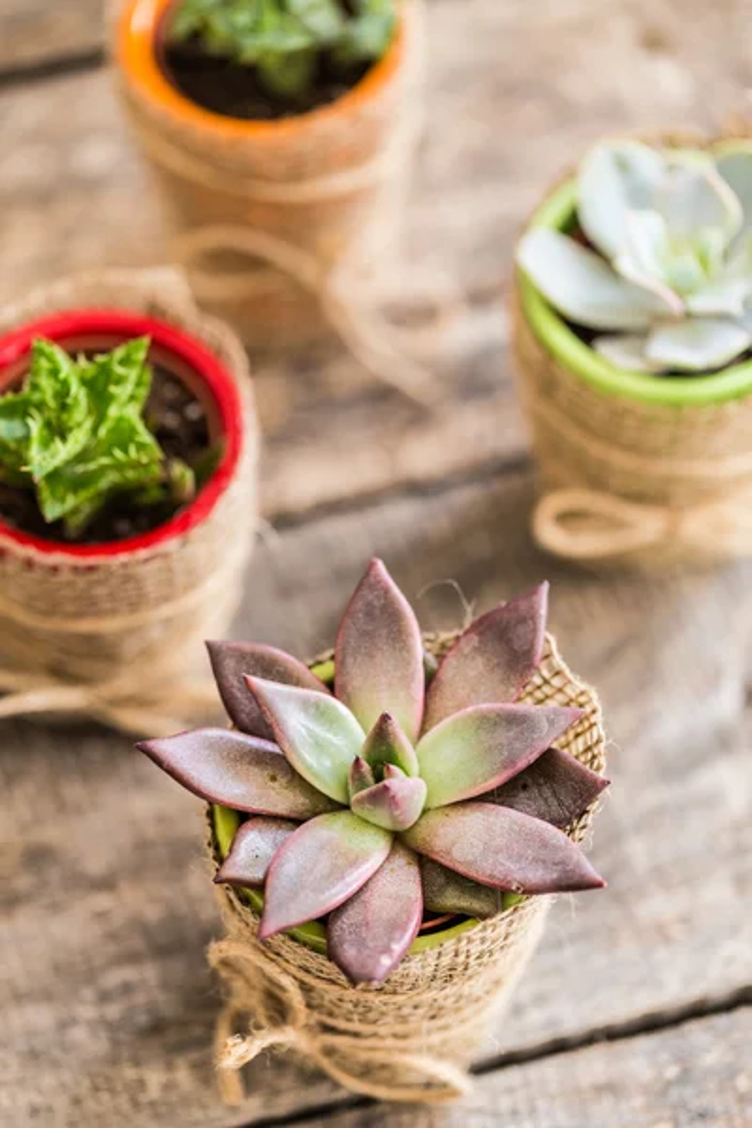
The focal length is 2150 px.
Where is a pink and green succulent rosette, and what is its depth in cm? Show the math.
Position in the image: (388, 779)
Edges: (185, 786), (598, 775)
Apparent size = sqrt((598 - 185)**2 + (786 - 775)**2) = 413 px
Physical size ~ 8.1 cm
Depth = focal length * physical size / apparent size = 2150 * 8.1 / 413 = 42.2 cm
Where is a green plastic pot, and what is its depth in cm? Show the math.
Position in the image: (316, 931)
Edges: (215, 803), (437, 946)
Apparent size = sqrt((437 - 215)**2 + (946 - 803)**2) = 264 px
Physical size ~ 5.3 cm
Depth = focal length * physical size / apparent size = 2150 * 5.3 / 264 = 43.2 cm
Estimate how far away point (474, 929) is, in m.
0.418
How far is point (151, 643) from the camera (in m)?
0.523
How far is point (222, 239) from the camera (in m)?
0.578
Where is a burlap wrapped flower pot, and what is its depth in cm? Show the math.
Position in the image: (410, 912)
Edges: (237, 1100), (512, 600)
Apparent size = sqrt((512 - 237)**2 + (1100 - 600)**2) = 571 px
Physical size ~ 11.3 cm
Depth = focal length * physical size / apparent size = 2150 * 11.3 / 571 = 42.5 cm
